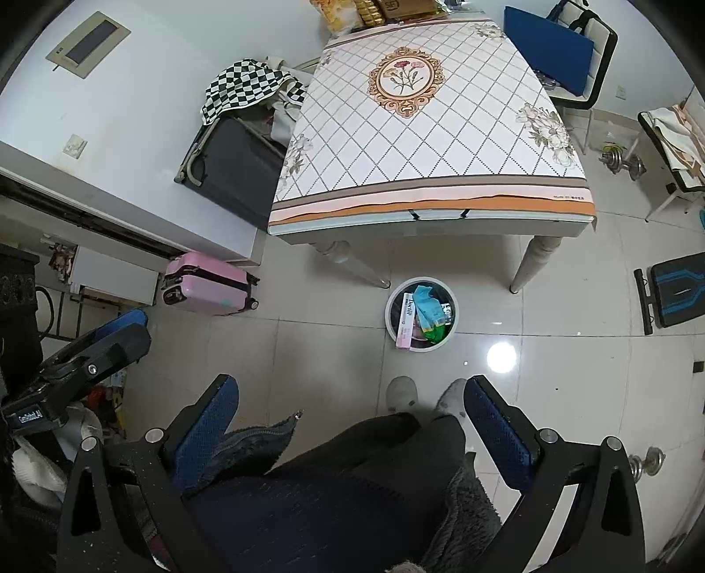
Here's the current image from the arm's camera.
### Depth-wise, the spot at [467, 315] or the spot at [422, 298]: which comes first?
a. the spot at [422, 298]
b. the spot at [467, 315]
a

### Depth-wise, the spot at [328, 271] or the pink-and-white box at [406, 324]: which comes first?
a. the pink-and-white box at [406, 324]
b. the spot at [328, 271]
a

### Depth-wise, the spot at [478, 371] or the spot at [397, 117]: which comes first?
a. the spot at [397, 117]
b. the spot at [478, 371]
a

### Depth-wise, the spot at [154, 261] or the spot at [141, 206]: which comes first?
a. the spot at [154, 261]
b. the spot at [141, 206]
b

### Calculate the distance from the pink-and-white box at [406, 324] to the spot at [328, 271].
a. 111.7 inches
b. 66.4 inches
c. 39.5 inches
d. 23.5 inches
d

### Give the 3D distance separating the spot at [154, 261] and the spot at [422, 298].
a. 45.6 inches
b. 88.5 inches
b

